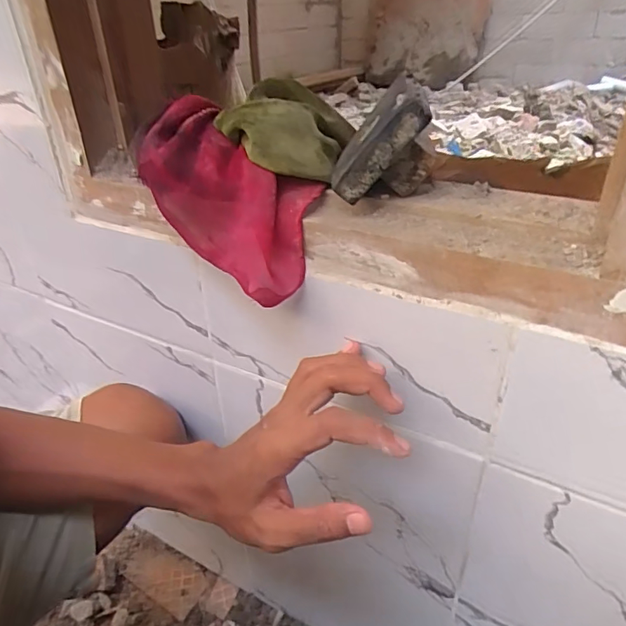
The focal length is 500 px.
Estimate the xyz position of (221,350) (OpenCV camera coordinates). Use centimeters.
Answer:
(-8.5, 3.4, 46.4)

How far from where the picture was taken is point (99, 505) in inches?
17.53

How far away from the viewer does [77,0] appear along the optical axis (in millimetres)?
416

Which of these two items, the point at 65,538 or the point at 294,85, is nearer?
the point at 294,85

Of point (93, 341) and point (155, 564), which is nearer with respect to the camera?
point (93, 341)

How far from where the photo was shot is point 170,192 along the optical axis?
397 millimetres

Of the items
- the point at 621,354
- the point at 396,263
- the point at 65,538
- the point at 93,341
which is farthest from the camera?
the point at 93,341

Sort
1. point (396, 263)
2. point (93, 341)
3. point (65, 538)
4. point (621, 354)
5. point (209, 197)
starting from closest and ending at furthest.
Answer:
1. point (621, 354)
2. point (396, 263)
3. point (209, 197)
4. point (65, 538)
5. point (93, 341)

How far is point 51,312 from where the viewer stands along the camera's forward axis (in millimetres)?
617

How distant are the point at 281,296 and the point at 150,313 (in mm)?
187

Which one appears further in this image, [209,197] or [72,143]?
[72,143]

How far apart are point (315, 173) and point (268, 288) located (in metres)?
0.090

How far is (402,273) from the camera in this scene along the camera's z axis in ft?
1.082

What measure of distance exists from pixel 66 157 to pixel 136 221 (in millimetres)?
92

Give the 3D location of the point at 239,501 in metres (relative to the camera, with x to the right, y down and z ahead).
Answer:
(-0.049, 0.126, 0.335)

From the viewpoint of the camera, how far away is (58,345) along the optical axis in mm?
643

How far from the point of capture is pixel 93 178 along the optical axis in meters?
0.455

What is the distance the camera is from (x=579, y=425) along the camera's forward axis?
1.033 ft

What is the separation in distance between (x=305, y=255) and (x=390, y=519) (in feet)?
0.843

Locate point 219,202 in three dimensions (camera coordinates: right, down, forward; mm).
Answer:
(-71, -84, 385)

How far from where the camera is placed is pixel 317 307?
385 mm

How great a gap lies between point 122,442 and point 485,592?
334mm

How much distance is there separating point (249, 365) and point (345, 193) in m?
0.190
